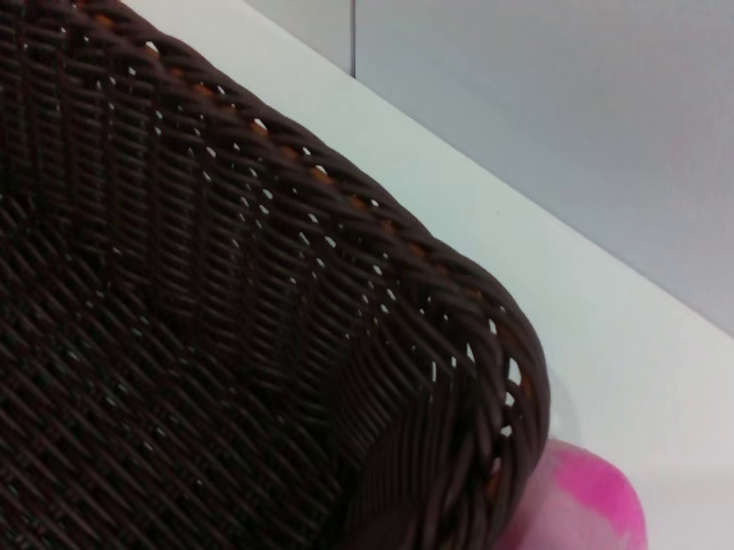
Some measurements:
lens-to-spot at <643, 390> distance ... 25.9 cm
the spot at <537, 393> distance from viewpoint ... 15.1 cm
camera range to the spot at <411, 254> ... 17.3 cm
